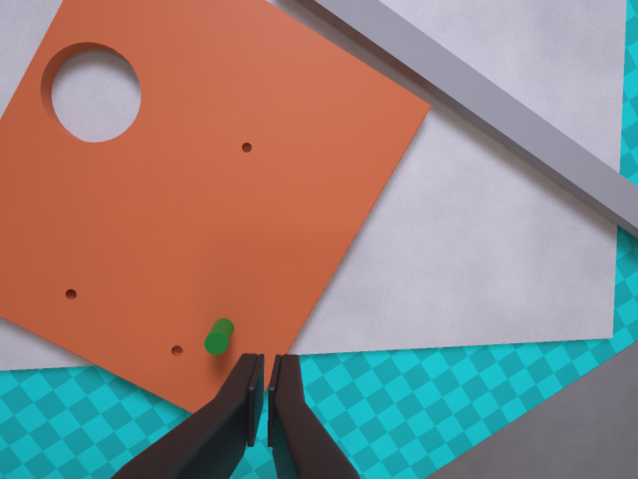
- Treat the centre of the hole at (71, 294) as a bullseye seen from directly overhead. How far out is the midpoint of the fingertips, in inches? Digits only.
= 3.3
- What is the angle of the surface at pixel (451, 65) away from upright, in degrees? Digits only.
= 90
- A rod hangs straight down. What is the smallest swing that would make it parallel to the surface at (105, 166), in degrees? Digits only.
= 90
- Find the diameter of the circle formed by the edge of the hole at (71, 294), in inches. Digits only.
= 0.2
